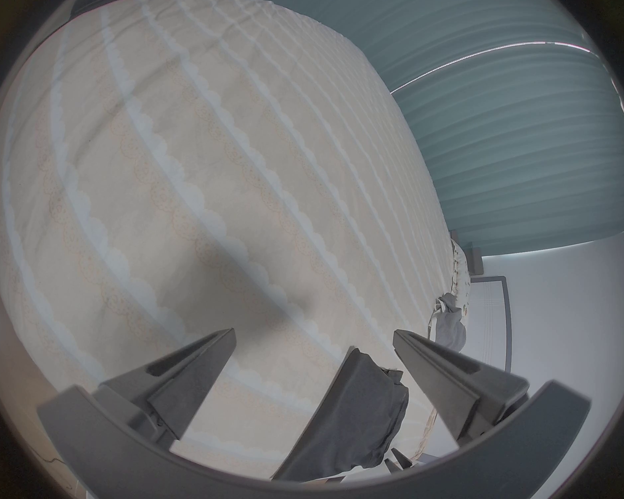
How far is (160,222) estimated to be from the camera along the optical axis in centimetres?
10.2

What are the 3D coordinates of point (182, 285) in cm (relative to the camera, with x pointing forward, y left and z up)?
(10.9, 9.8, -2.7)

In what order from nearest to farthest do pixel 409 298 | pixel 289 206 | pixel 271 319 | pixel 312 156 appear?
1. pixel 271 319
2. pixel 289 206
3. pixel 312 156
4. pixel 409 298

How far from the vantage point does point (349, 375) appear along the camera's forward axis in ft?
0.638

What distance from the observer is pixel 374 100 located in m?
0.460

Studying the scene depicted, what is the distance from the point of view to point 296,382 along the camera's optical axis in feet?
0.523

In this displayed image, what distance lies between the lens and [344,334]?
0.214 metres

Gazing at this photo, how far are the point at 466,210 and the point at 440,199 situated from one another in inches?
10.38

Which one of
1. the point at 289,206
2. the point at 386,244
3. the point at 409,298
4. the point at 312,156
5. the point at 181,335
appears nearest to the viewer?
the point at 181,335

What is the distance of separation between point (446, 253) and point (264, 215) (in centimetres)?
112.5

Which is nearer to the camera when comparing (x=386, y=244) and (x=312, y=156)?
(x=312, y=156)

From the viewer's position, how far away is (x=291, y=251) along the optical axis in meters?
0.175

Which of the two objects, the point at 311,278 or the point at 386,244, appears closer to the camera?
the point at 311,278

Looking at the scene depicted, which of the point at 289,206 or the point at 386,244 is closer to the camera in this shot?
the point at 289,206

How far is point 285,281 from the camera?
167mm

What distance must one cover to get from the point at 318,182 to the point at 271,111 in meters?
0.110

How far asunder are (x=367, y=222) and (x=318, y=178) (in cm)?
11.6

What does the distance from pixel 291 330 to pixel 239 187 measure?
14.9 centimetres

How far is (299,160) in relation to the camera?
7.71 inches

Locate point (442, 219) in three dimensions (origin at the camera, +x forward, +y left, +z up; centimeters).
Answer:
(96.0, -86.3, 20.0)

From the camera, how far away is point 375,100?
0.465 metres

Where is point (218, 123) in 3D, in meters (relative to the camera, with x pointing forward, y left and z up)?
(0.134, 0.093, 0.125)

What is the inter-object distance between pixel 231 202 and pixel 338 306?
16.9 centimetres
